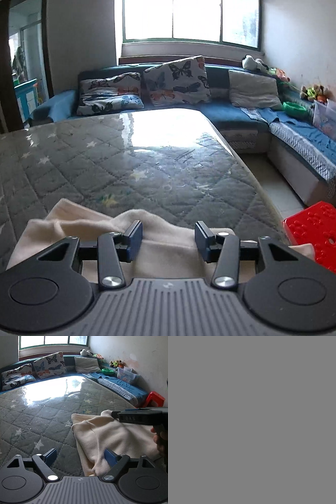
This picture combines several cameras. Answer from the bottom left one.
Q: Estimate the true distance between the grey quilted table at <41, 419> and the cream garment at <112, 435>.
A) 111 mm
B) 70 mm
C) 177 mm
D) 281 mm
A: C
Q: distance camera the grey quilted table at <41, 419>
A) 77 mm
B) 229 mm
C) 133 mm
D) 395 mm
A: B
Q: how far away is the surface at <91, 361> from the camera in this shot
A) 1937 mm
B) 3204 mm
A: A
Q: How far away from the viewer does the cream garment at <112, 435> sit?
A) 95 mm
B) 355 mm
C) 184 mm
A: C
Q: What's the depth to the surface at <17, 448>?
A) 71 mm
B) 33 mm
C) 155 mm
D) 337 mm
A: C
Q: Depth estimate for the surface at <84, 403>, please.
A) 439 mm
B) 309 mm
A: B
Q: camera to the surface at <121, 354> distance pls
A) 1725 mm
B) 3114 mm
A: A
